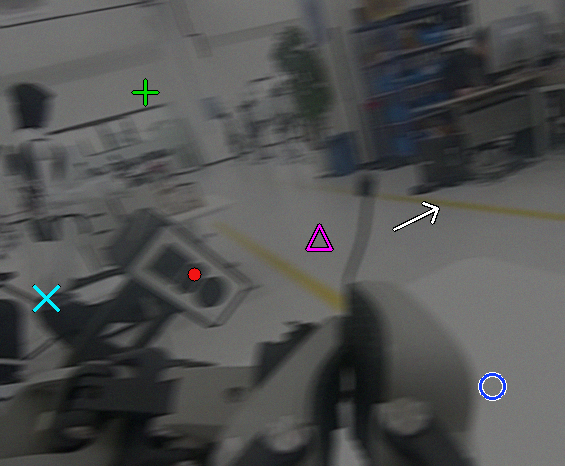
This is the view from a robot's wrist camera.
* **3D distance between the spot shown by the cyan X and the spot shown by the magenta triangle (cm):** 189
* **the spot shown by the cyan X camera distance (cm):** 290
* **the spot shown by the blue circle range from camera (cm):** 45
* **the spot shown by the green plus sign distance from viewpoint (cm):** 679
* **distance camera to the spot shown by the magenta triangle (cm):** 361
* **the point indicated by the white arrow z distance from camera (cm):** 345
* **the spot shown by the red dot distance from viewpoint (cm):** 24
